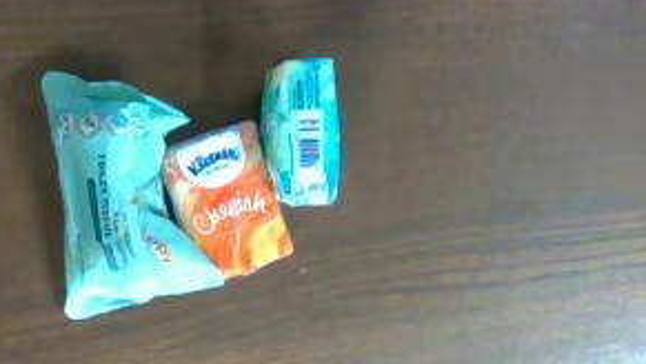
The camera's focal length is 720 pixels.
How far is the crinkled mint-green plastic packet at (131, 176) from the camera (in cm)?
36.8
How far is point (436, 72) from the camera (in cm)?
43.1
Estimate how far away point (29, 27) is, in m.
0.382
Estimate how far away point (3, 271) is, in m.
0.383
